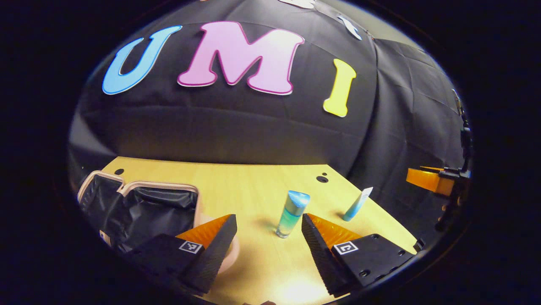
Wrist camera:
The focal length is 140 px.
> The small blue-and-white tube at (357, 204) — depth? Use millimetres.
~267 millimetres
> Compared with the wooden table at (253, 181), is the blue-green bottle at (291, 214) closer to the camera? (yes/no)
yes
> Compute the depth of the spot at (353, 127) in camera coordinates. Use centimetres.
~56.6 centimetres
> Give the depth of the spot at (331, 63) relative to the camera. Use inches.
~14.6 inches
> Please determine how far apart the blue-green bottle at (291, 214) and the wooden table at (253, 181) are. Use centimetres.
~25.8 centimetres
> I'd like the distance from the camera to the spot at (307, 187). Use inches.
~18.3 inches
